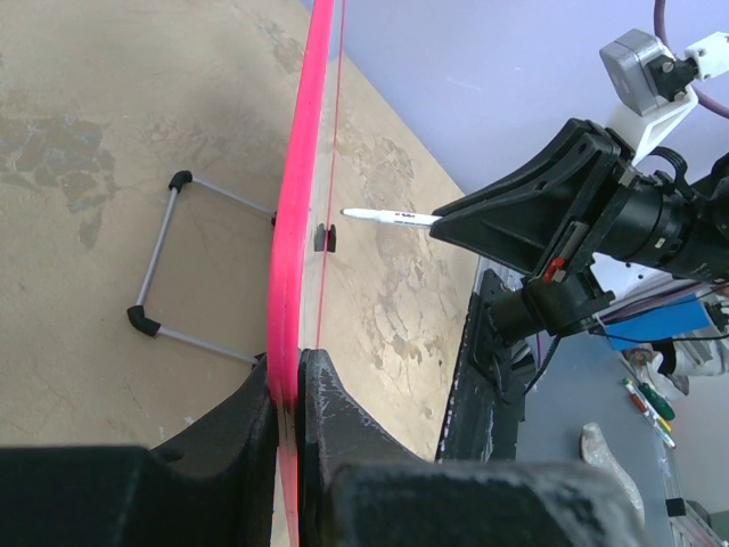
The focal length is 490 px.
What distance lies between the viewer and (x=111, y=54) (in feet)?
1.370

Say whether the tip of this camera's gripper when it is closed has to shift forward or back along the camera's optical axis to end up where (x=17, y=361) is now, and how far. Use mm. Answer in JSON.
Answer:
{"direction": "forward", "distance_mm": 118}

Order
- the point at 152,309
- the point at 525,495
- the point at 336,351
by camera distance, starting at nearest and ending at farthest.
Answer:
the point at 525,495, the point at 152,309, the point at 336,351

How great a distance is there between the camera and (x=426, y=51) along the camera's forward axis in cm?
78.6

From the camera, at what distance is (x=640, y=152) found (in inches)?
12.46

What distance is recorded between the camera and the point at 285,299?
0.313 feet

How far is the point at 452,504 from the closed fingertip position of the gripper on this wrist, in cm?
11.9

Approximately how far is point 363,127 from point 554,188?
415 mm

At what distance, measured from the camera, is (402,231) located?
2.116ft

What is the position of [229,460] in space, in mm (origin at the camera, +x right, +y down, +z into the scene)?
(-18, 26, 65)

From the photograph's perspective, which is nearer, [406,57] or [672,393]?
[406,57]

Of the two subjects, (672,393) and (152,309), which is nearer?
(152,309)

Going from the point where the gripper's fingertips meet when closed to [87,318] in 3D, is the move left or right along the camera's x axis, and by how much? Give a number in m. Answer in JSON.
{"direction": "left", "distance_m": 0.161}

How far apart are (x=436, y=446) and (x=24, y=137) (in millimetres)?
451

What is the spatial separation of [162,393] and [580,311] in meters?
0.470

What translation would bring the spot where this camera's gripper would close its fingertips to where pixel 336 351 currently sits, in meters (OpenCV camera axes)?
(-0.007, 0.047, 0.311)

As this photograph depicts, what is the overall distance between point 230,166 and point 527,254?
11.08 inches

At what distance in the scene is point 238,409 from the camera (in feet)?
0.303

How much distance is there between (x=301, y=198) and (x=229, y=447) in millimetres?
51

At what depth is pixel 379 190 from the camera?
651mm

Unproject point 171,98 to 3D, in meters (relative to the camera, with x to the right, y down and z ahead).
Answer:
(-0.183, -0.165, 0.448)

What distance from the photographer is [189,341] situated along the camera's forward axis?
35.0cm

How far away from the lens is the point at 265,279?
433mm

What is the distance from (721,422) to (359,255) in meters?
0.974

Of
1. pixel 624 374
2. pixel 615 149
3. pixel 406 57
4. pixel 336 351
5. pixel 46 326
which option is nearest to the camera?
pixel 46 326

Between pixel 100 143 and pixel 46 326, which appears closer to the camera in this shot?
pixel 46 326

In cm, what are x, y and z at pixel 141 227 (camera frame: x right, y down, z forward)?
(-17.1, -3.5, 36.3)
